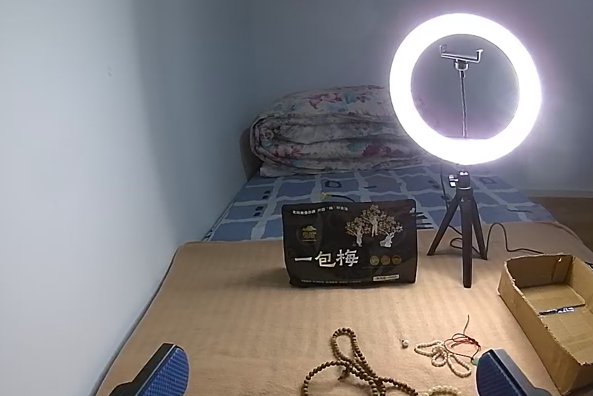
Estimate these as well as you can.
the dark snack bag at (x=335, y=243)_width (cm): 15
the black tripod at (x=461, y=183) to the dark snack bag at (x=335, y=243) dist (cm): 25
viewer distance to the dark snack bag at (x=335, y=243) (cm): 61
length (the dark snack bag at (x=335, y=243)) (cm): 23
